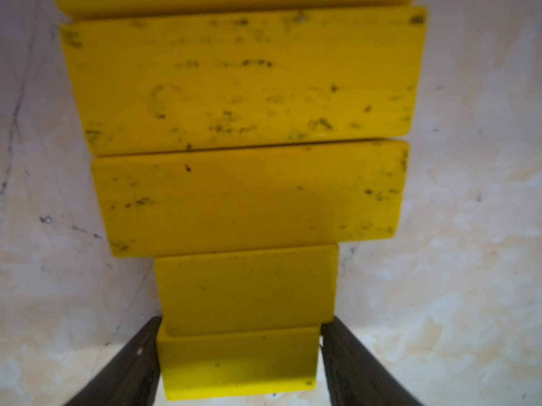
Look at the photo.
distance camera the smallest yellow block
Give it in centimetres. Answer in a sentence.
The smallest yellow block lies at roughly 8.5 cm from the camera.
